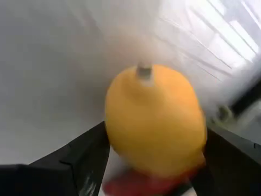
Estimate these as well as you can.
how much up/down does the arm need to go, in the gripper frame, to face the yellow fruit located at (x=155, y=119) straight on 2.0cm up relative to the gripper axis.
